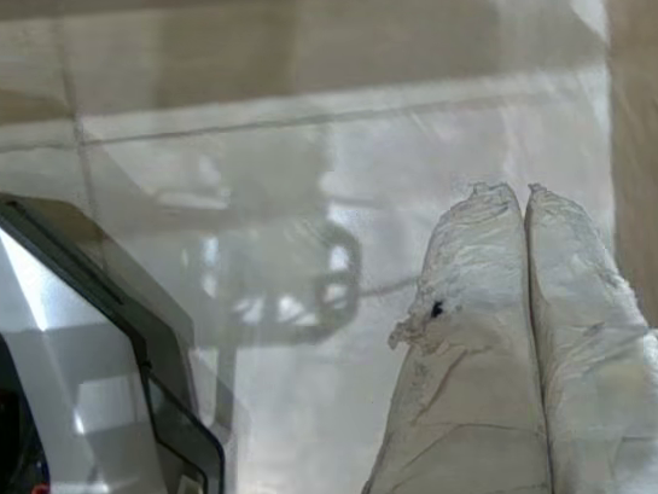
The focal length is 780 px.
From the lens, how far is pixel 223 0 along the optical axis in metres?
0.800

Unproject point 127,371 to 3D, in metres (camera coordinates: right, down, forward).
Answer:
(-0.159, 0.101, 0.666)

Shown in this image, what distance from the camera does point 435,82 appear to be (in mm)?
847

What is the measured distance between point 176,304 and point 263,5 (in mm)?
329

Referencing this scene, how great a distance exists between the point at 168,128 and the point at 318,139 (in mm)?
147

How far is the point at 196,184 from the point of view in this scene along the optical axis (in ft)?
2.802

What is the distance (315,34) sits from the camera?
80.6cm

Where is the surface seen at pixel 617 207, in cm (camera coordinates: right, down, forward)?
(33.4, -4.7, 87.3)

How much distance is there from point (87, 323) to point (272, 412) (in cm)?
32.7

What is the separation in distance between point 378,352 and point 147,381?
303mm

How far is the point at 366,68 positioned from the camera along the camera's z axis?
83.1cm

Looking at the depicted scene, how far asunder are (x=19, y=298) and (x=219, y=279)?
274mm

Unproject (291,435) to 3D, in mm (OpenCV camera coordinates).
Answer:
(-40, 219, 929)

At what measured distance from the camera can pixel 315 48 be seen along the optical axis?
805 millimetres

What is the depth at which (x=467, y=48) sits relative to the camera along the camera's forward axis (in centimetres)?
84.1

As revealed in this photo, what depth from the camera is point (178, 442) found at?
746 millimetres

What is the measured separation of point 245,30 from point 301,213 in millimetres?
195

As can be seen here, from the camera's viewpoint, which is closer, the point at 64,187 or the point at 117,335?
the point at 117,335

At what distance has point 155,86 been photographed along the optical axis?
0.808 metres
